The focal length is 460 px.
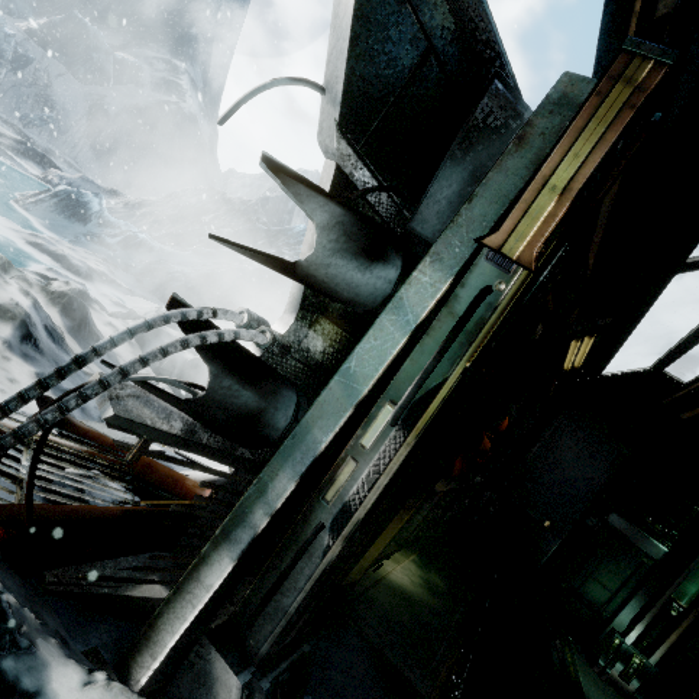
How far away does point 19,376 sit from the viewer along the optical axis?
3.35m

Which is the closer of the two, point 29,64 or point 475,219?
point 475,219

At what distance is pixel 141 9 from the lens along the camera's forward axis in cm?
5463

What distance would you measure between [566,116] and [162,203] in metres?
25.0

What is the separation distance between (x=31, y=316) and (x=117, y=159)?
1666 inches

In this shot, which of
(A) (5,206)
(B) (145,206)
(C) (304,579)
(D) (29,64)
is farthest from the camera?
(D) (29,64)

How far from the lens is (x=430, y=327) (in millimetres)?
1464

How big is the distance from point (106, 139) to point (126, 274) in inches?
1275

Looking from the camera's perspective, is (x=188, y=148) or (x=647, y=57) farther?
(x=188, y=148)

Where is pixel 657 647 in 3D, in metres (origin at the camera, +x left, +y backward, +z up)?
(-5.25, -7.57, -5.10)

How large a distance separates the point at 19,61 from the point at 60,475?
45.9m

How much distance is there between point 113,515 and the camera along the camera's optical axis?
2.14m

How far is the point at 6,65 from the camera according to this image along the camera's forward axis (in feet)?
112

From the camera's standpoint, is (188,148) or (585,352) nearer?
(585,352)

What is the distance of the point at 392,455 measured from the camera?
1.47 m

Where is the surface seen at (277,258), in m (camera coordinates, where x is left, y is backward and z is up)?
(0.27, -1.78, 0.34)

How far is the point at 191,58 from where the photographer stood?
54.3m

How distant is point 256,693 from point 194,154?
50950 mm

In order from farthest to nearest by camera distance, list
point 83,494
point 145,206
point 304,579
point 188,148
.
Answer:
point 188,148 > point 145,206 > point 83,494 > point 304,579

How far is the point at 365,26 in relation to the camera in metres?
1.60

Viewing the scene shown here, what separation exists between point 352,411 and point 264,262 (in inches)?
26.8

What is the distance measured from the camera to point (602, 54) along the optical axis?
1.49 meters

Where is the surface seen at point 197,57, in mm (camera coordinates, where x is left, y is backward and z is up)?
(17437, -55509, 33169)
